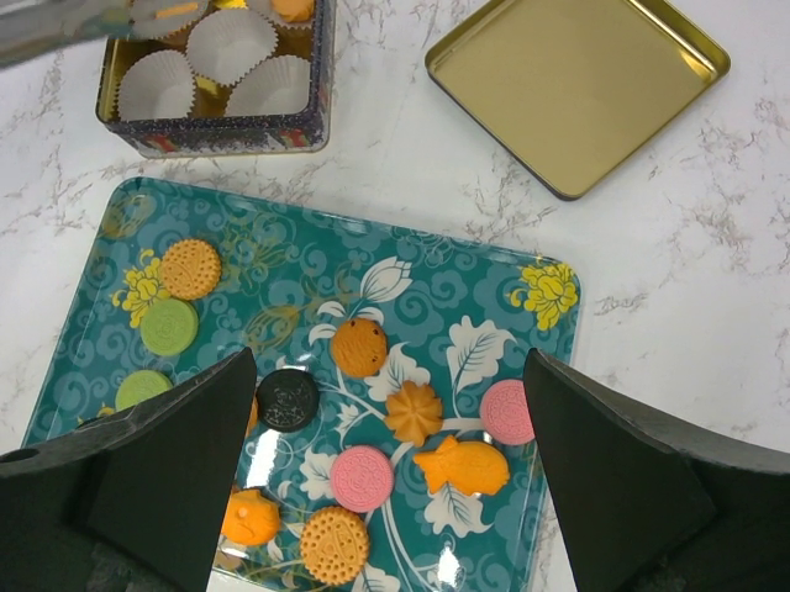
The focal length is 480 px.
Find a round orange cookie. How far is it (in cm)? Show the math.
Pixel: (361, 339)
Endpoints: (359, 318), (359, 378)
Size in the image = 378 - 318 = 60 px
Real size: about 4.3 cm
Depth = focal length * real size / size in the image = 480 * 4.3 / 60 = 34.4 cm
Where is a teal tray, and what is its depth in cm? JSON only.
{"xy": [462, 307], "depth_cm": 35.6}
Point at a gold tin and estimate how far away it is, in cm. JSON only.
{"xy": [572, 80], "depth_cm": 38.5}
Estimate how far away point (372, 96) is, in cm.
40.3
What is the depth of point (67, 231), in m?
0.408
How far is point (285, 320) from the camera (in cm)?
36.8
